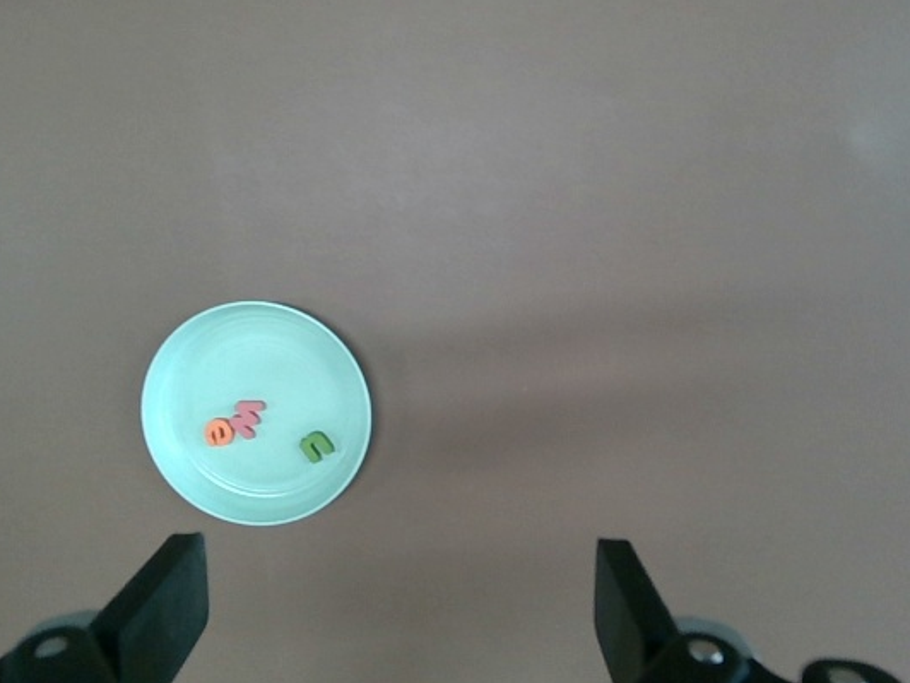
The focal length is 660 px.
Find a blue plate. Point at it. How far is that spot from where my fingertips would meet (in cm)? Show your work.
Where the fingertips would meet: pixel (407, 551), depth ≈ 16.4 cm
Blue plate: pixel (265, 351), depth ≈ 58.1 cm
Forward = object depth − fingertip depth = 58.1 − 16.4 = 41.7 cm
Right of the fingertips ≈ -15.1 cm
Down from the fingertips ≈ -2.4 cm
Distance = √(forward² + right² + down²) = √(41.7² + (-15.1)² + (-2.4)²) = 44.4 cm
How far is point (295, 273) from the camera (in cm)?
57.8
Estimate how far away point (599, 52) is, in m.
0.551
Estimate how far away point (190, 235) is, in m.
0.577
